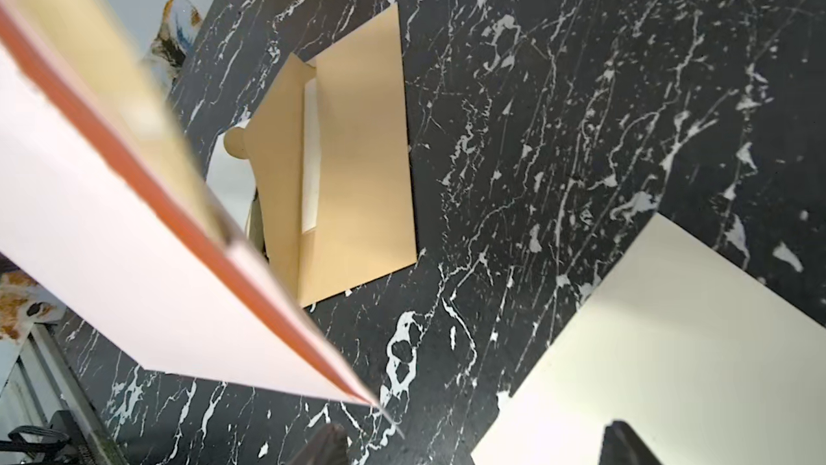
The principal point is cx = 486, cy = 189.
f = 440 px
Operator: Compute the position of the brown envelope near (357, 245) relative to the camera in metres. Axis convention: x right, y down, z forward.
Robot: (-0.080, 0.032, 0.298)
